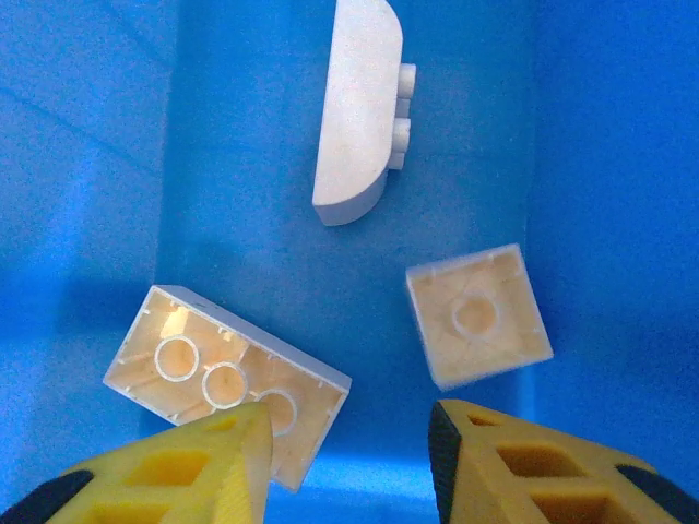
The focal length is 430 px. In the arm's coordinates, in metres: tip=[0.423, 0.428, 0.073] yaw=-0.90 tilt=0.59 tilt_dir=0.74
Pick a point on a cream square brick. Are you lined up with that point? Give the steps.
Cream square brick: pixel (478, 317)
Going straight down, the gripper lands at: (358, 390)
Gap right in the picture ≈ 0.034 m
Gap up in the picture ≈ 0.023 m
Picture right, in the arm's axes = (cos(yaw), sin(yaw)) = (cos(-0.90), sin(-0.90)) = (0.622, -0.783)
Picture up, in the arm's axes = (-sin(yaw), cos(yaw)) = (0.783, 0.622)
Move = gap right × picture right + gap up × picture up = 0.034 × (0.622, -0.783) + 0.023 × (0.783, 0.622) = (0.039, -0.012) m
Target = tip + move = (0.423, 0.428) + (0.039, -0.012) = (0.462, 0.416) m
Distance to move = √(0.039² + (-0.012)²) = 0.041 m
Lined up (within 0.02 m)? 0.041 ≥ 0.02, so no
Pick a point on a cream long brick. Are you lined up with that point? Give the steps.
Cream long brick: pixel (227, 382)
Going straight down, the gripper lands at: (358, 390)
Gap right in the picture ≈ -0.036 m
Gap up in the picture ≈ 0.006 m
Picture right, in the arm's axes = (cos(yaw), sin(yaw)) = (cos(-0.90), sin(-0.90)) = (0.622, -0.783)
Picture up, in the arm's axes = (-sin(yaw), cos(yaw)) = (0.783, 0.622)
Move = gap right × picture right + gap up × picture up = -0.036 × (0.622, -0.783) + 0.006 × (0.783, 0.622) = (-0.018, 0.032) m
Target = tip + move = (0.423, 0.428) + (-0.018, 0.032) = (0.405, 0.460) m
Distance to move = √((-0.018)² + 0.032²) = 0.037 m
Lined up (within 0.02 m)? 0.037 ≥ 0.02, so no
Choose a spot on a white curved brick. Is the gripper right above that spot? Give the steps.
White curved brick: pixel (358, 109)
Going straight down, the gripper lands at: (358, 390)
Gap right in the picture ≈ 0.002 m
Gap up in the picture ≈ 0.079 m
Picture right, in the arm's axes = (cos(yaw), sin(yaw)) = (cos(-0.90), sin(-0.90)) = (0.622, -0.783)
Picture up, in the arm's axes = (-sin(yaw), cos(yaw)) = (0.783, 0.622)
Move = gap right × picture right + gap up × picture up = 0.002 × (0.622, -0.783) + 0.079 × (0.783, 0.622) = (0.063, 0.048) m
Target = tip + move = (0.423, 0.428) + (0.063, 0.048) = (0.486, 0.476) m
Distance to move = √(0.063² + 0.048²) = 0.079 m
Lined up (within 0.02 m)? 0.079 ≥ 0.02, so no
